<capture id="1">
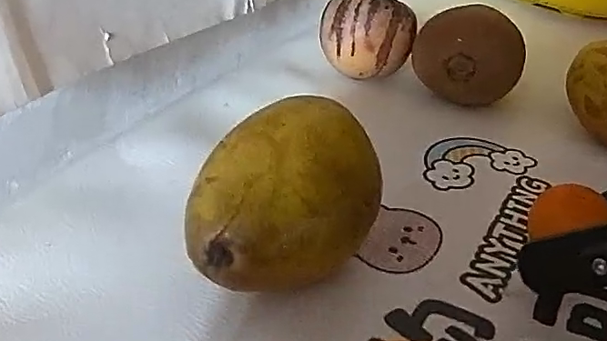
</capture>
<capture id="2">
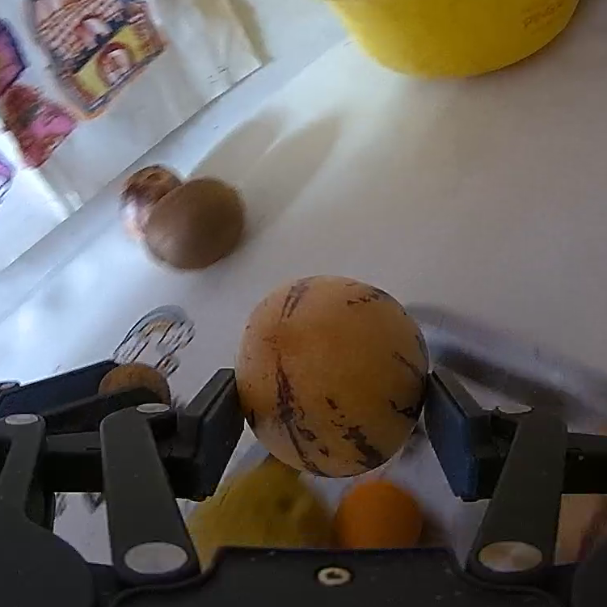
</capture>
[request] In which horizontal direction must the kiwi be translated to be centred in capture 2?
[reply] Right
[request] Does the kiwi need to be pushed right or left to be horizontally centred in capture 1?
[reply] Left
